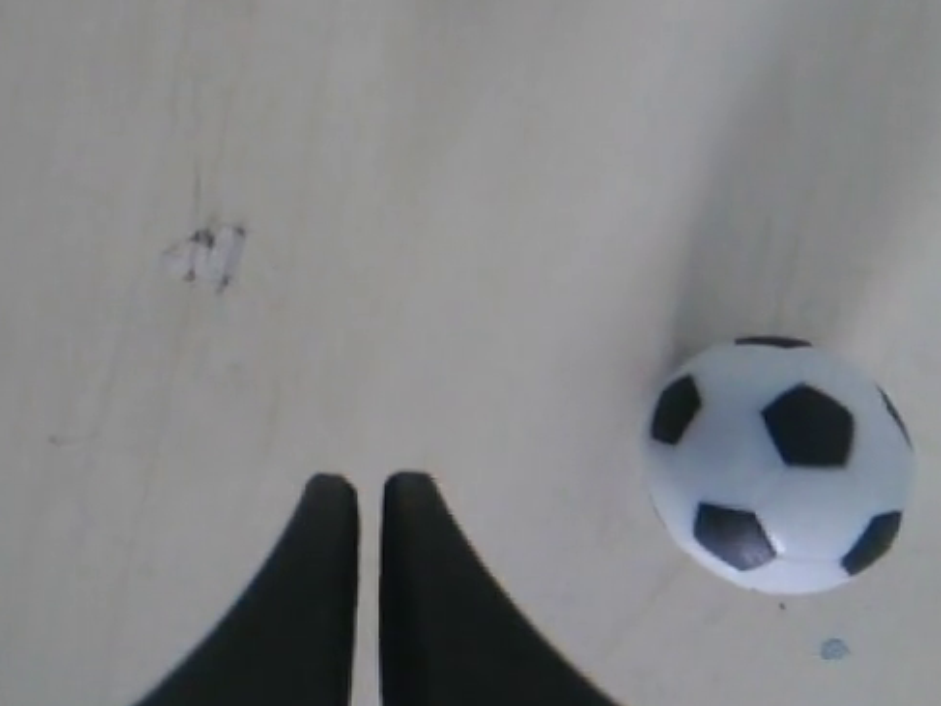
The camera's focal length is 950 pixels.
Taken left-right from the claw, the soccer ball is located 5.1 centimeters right.
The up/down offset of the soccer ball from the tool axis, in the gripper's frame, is 0.8 centimeters up.
